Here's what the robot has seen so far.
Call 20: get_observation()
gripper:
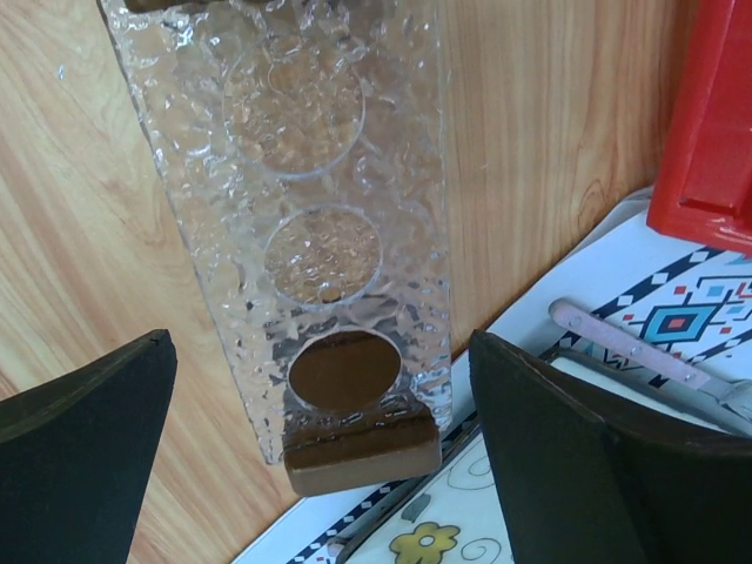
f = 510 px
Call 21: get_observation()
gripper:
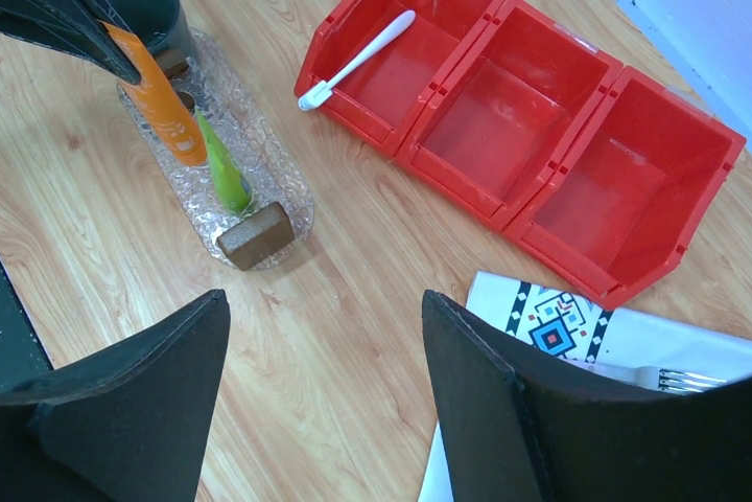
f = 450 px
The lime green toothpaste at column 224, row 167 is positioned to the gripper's left.
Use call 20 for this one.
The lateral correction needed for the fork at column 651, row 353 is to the right.
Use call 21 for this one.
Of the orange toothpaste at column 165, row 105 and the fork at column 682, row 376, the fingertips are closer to the orange toothpaste.
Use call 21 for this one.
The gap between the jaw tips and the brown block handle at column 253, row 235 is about 8.4 inches.
